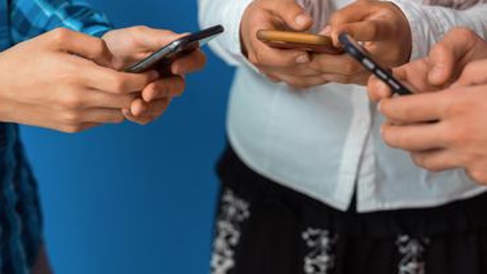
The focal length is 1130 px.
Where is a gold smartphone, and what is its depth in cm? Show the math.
Location: (299, 42)
Endpoints: (256, 35), (343, 51)
Span in pixels = √((343 − 256)² + (51 − 35)²) = 88 px
Real span ≈ 10.8 cm
Distance from the camera = focal length × real span ÷ span in pixels = 1130 × 10.8 ÷ 88 = 138.7 cm
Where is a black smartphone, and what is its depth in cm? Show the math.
Location: (176, 50)
Endpoints: (126, 71), (222, 27)
Span in pixels = √((222 − 126)² + (71 − 27)²) = 106 px
Real span ≈ 12.8 cm
Distance from the camera = focal length × real span ÷ span in pixels = 1130 × 12.8 ÷ 106 = 136.5 cm
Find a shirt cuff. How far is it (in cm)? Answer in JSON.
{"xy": [232, 31], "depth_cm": 161.8}
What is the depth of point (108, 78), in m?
1.377
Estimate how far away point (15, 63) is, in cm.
141.3
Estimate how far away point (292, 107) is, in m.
1.724
